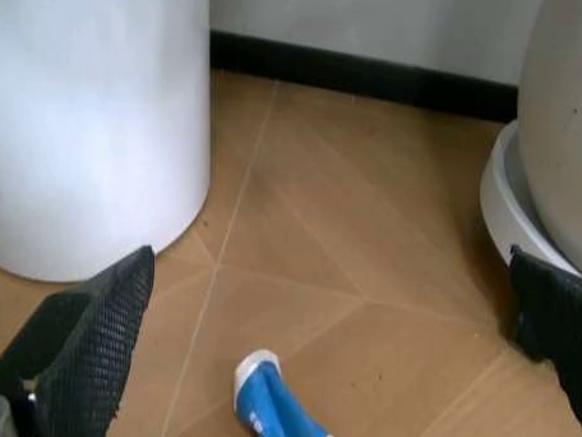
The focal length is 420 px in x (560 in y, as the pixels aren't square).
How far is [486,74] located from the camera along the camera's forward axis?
82.8 centimetres

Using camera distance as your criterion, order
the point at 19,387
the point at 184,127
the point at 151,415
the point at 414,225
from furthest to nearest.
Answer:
the point at 414,225
the point at 184,127
the point at 151,415
the point at 19,387

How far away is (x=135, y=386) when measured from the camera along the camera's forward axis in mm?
436

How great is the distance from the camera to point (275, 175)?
2.254ft

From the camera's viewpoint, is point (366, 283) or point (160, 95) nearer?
point (160, 95)

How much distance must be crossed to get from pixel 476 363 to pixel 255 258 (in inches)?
11.84

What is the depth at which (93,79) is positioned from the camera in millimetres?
404

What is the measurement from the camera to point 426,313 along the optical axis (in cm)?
53.6

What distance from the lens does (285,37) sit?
2.840 feet

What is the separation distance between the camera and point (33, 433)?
6.8 cm

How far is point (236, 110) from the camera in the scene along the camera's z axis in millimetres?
798

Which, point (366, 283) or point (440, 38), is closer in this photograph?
point (366, 283)

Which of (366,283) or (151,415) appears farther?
(366,283)

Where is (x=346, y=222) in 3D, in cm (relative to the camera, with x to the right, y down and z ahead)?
(8.5, 0.6, 63.2)

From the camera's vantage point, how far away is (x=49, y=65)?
0.382m

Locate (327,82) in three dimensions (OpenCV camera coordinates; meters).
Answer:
(0.076, -0.213, 0.875)

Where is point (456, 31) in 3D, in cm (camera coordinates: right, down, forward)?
(31.9, -26.9, 80.6)

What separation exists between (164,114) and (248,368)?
239 mm

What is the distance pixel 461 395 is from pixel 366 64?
547mm

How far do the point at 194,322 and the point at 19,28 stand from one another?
0.284 metres

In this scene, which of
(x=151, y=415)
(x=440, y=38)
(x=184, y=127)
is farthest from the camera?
(x=440, y=38)

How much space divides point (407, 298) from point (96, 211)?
401 mm

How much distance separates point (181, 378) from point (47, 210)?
20.7 cm
